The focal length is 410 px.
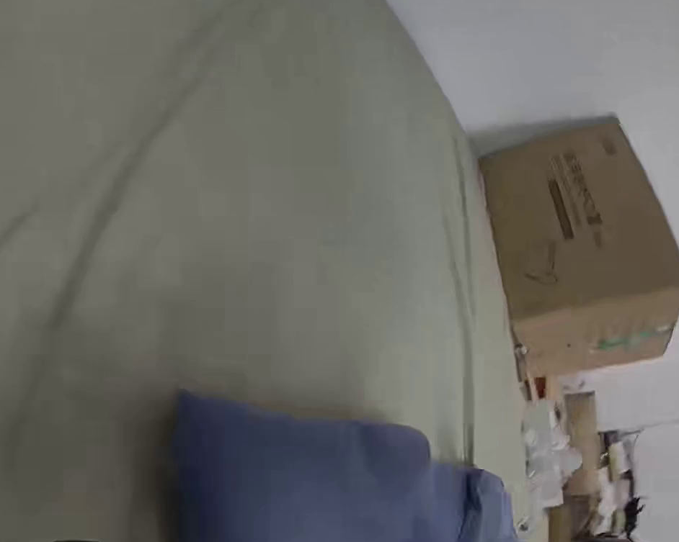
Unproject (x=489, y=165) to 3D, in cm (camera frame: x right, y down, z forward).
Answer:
(48.3, -36.1, 127.3)

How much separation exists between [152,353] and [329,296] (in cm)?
13.9

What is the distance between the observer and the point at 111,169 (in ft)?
0.508

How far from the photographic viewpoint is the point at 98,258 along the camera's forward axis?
0.139 metres

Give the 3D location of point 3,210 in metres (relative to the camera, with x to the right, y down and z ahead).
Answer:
(-0.114, -0.027, 0.110)

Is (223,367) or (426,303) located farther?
(426,303)

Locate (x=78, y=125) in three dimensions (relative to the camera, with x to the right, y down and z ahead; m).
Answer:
(-0.107, -0.066, 0.145)

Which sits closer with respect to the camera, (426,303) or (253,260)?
(253,260)

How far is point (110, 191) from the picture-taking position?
152mm

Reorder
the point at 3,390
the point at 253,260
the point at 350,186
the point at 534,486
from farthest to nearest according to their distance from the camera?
1. the point at 534,486
2. the point at 350,186
3. the point at 253,260
4. the point at 3,390

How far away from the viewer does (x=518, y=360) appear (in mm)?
1040

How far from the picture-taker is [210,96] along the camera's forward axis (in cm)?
22.4

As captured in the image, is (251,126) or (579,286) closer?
(251,126)

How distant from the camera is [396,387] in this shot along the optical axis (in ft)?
1.027

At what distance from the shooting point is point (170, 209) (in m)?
0.177

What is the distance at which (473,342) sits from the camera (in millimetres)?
567

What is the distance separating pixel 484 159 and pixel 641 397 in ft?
7.991

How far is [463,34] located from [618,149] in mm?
569

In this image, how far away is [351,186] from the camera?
1.145 feet

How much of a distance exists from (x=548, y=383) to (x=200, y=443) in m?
1.551

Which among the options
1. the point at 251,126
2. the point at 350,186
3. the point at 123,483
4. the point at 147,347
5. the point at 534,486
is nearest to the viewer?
the point at 123,483

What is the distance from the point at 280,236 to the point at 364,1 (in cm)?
63.7

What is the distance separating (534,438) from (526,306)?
1.104ft
